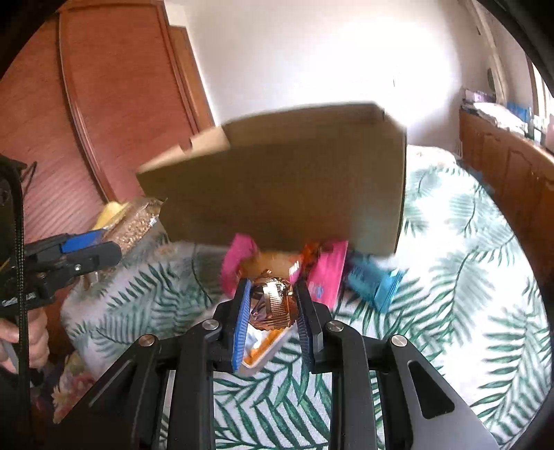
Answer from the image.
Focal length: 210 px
lens-to-spot at (223, 194) distance: 20.2 cm
the spot at (222, 290) depth estimate: 20.6 cm
the spot at (287, 114) depth (from camera): 34.2 cm
the spot at (331, 324) or the spot at (428, 321) in front: the spot at (331, 324)
measured depth of the spot at (210, 118): 200.6 cm
depth to the spot at (250, 90): 175.9 cm
